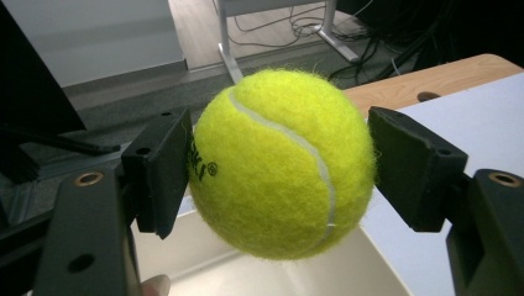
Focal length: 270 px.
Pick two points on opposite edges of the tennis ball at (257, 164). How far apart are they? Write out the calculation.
Actual span ≈ 6.7 cm
Edges: (189, 164), (375, 164)
Apparent span = 375 − 189 = 186 px
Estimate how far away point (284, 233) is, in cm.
8.6
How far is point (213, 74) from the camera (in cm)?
169.5
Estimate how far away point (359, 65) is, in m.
1.73
